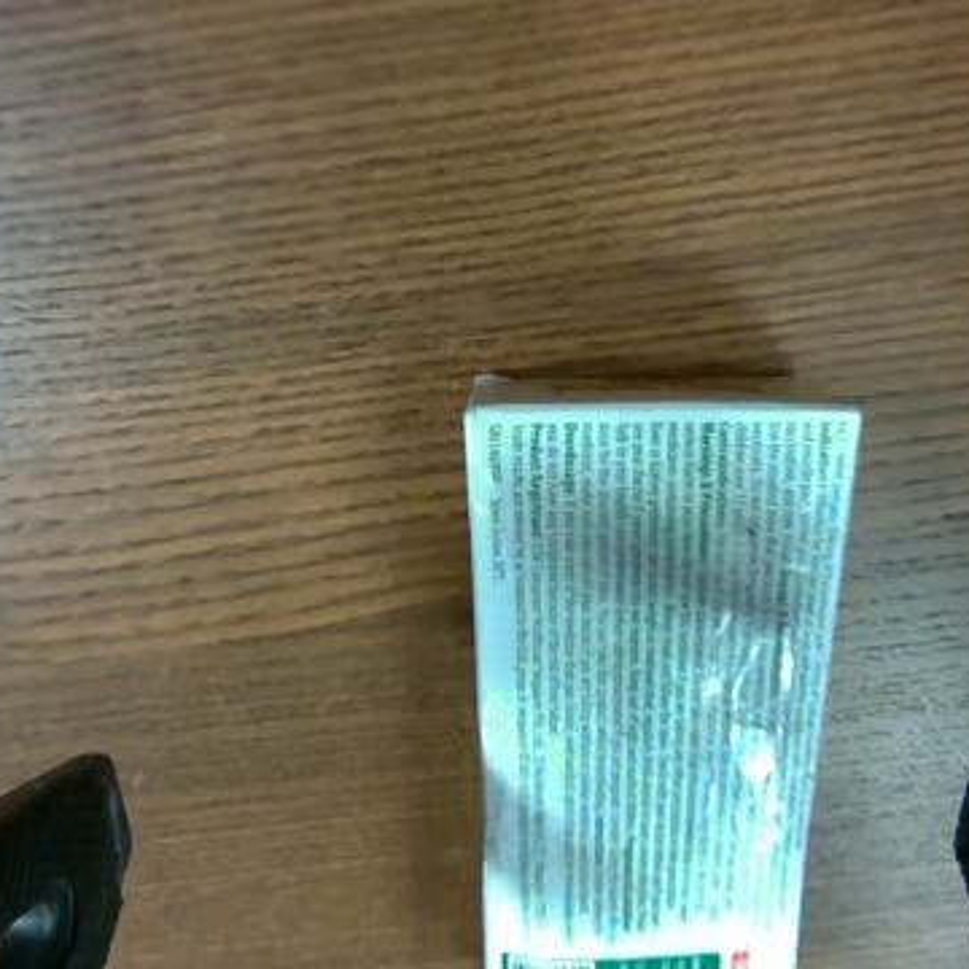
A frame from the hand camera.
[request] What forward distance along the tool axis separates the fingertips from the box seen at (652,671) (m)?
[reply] 0.026 metres
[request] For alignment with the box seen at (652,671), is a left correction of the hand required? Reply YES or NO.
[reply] NO
